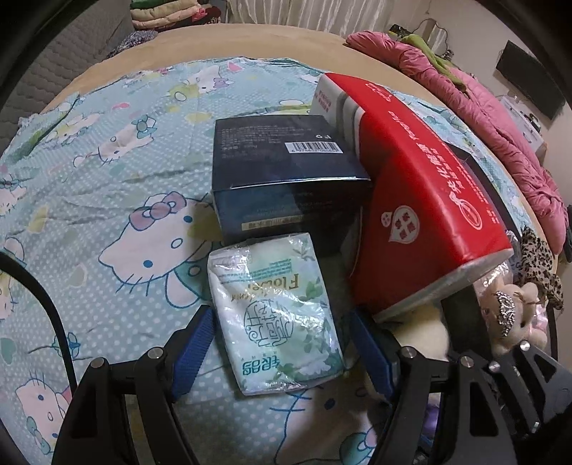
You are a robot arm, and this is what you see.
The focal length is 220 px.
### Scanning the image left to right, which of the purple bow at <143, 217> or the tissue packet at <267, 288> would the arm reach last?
The tissue packet

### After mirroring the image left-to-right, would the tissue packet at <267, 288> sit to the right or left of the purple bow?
Left

